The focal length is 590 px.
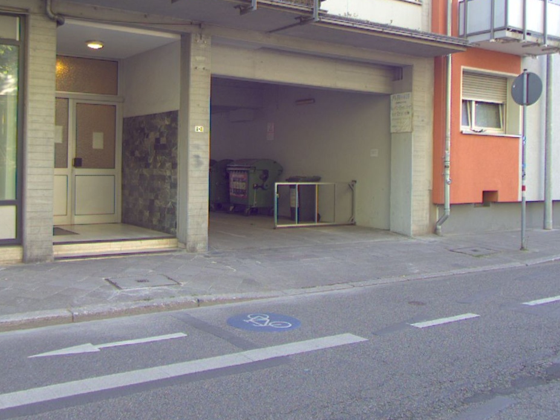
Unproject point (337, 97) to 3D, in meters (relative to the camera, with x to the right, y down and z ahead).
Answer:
(1.32, -2.57, 14.29)

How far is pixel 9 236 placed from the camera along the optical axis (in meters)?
7.77

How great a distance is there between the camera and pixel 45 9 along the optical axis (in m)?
7.55

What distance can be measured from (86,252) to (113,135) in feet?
10.9

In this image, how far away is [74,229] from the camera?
934 cm

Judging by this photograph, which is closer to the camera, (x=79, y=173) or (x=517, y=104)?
(x=79, y=173)

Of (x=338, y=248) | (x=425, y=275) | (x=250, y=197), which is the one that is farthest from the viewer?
(x=250, y=197)

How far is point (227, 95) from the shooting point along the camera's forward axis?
52.0 feet

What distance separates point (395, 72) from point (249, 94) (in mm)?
4747

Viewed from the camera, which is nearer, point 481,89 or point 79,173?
point 79,173

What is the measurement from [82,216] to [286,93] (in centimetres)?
695

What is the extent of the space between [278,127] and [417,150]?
4.36 metres

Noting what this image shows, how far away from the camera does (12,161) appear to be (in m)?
7.67

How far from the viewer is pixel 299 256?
9418 mm

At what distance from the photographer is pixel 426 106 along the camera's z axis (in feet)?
42.1

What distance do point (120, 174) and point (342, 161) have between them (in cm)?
552

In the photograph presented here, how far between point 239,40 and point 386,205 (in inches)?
192

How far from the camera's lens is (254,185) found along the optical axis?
50.5 feet

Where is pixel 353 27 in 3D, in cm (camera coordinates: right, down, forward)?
(121, -297, 1018)

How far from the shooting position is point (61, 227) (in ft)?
30.9

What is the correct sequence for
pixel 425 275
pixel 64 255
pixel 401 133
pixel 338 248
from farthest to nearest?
pixel 401 133
pixel 338 248
pixel 425 275
pixel 64 255

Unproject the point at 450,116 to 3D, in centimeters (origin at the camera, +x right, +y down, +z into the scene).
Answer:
(353, -190, 1312)
